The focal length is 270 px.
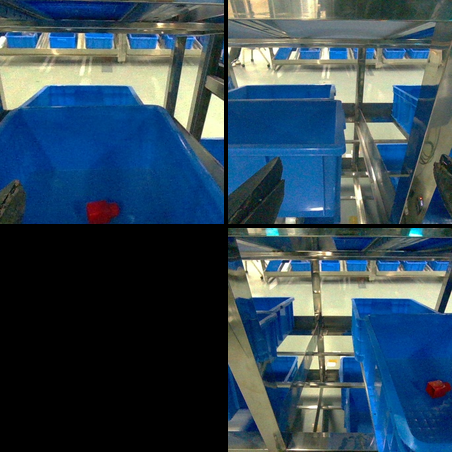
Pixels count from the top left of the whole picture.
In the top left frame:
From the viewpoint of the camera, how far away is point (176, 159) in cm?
44.2

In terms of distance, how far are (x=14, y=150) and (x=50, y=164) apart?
0.131 m

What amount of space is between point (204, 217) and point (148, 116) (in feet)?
1.018

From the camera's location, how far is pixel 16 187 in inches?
3.57

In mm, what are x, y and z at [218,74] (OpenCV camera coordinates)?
(371, -129, 938)

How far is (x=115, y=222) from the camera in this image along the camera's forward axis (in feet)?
1.568

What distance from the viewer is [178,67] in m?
0.989

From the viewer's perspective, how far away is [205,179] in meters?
0.327

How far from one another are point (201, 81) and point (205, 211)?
734 millimetres

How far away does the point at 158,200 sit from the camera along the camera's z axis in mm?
534

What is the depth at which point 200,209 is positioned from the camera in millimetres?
328

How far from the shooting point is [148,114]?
1.961 feet

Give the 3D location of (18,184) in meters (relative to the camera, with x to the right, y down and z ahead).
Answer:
(-0.034, 0.027, 0.094)

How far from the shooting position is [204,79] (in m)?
0.967

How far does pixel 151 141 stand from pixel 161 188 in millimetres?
116

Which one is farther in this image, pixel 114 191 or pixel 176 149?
pixel 114 191

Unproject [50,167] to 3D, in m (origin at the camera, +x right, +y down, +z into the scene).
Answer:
(-0.149, 0.134, 0.627)

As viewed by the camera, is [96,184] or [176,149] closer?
[176,149]

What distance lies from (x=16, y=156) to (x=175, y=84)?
0.687 meters

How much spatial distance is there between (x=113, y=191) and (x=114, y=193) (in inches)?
0.40
